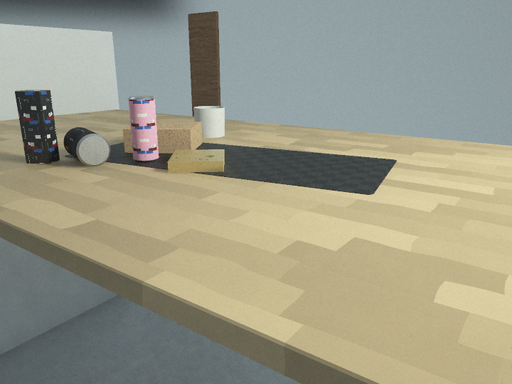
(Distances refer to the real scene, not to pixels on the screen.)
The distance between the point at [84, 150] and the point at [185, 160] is 20.2 cm.
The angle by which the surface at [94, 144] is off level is 90 deg.
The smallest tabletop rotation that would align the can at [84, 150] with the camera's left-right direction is 55 deg.
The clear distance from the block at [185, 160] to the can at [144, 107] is 3.6 cm.
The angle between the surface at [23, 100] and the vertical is 0 deg.
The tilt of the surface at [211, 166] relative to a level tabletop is 90 deg.
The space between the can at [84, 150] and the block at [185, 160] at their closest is 12.6 cm.
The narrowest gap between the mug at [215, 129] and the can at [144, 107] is 28.1 cm.
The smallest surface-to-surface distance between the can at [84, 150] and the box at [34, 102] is 1.2 cm.
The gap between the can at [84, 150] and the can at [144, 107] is 4.6 cm.
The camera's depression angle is 17 deg.
